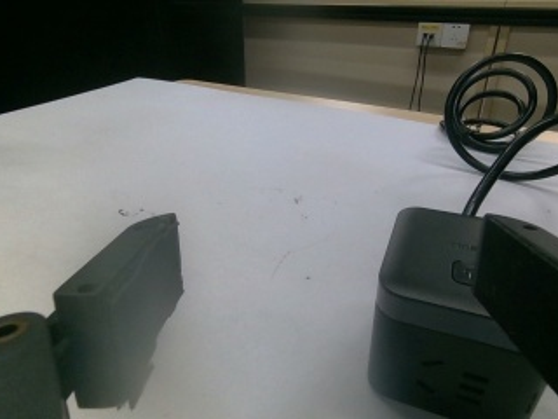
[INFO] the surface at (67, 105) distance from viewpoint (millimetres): 540
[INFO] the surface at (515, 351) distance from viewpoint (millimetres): 114
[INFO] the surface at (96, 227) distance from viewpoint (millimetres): 271
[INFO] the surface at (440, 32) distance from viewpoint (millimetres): 1281
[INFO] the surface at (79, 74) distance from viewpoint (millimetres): 959
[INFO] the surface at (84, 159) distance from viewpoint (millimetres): 375
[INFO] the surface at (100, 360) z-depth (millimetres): 67
